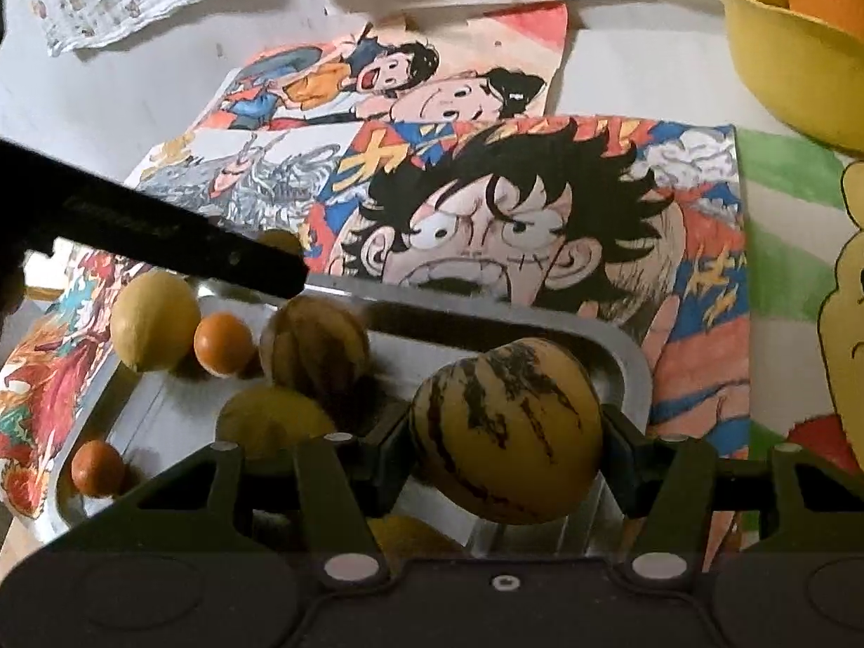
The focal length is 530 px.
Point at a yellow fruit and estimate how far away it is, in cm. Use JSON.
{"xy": [506, 425], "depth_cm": 11.2}
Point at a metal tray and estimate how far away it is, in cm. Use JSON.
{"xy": [155, 418], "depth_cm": 24.5}
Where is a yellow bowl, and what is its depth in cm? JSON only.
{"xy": [860, 98], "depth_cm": 22.4}
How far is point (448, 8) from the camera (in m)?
0.438
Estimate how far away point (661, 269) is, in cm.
24.8
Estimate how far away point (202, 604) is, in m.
0.043
